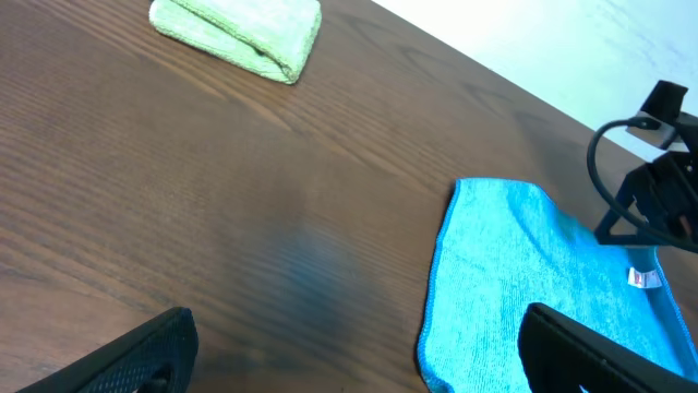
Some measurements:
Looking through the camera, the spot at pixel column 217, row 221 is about 24 cm away.
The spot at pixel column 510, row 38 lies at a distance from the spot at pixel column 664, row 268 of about 40 cm.
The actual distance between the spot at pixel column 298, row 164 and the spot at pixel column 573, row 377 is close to 25 cm.
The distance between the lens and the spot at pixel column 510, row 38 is 58 cm.
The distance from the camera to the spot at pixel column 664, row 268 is 47 cm.
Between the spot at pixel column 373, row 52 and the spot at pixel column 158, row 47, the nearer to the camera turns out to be the spot at pixel column 158, row 47.
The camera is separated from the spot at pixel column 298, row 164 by 29 cm.
